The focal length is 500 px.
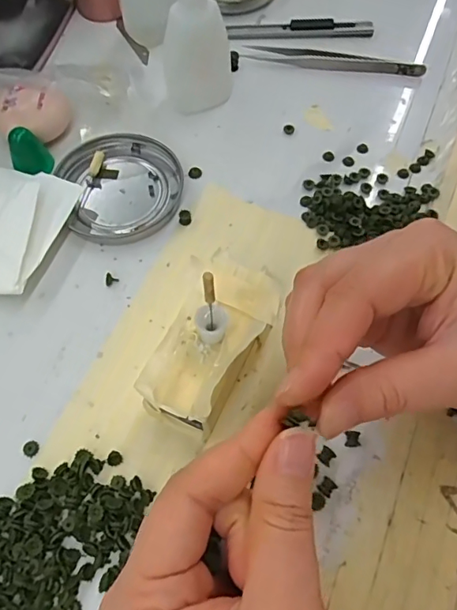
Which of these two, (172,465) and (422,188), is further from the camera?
(422,188)

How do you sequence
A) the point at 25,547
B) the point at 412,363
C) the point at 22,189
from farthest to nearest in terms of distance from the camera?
the point at 22,189 → the point at 25,547 → the point at 412,363

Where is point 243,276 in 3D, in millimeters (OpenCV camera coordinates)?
(7, -14, 244)

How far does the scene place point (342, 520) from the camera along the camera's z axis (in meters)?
0.225

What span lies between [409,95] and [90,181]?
0.742ft

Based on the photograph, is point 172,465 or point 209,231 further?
point 209,231

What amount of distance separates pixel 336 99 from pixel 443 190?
0.100m

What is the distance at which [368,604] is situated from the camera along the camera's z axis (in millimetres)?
210

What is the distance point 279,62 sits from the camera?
0.357 m

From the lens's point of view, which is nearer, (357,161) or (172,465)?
(172,465)

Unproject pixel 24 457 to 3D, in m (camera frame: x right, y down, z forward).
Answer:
(-0.097, 0.073, 0.236)

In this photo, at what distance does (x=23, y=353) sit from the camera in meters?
0.260

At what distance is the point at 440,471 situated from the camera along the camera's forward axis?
23.5 cm

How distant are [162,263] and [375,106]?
0.617ft

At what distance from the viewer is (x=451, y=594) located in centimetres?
21.1

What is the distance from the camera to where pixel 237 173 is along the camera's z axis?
0.315 m

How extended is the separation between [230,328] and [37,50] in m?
0.269

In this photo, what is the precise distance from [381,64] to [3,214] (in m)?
0.272

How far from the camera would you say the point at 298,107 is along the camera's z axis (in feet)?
1.104

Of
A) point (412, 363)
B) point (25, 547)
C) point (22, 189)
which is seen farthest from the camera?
point (22, 189)

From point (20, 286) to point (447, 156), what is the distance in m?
0.269

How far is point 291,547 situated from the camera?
0.145m

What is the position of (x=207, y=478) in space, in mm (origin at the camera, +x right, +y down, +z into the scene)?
(-6, 54, 156)
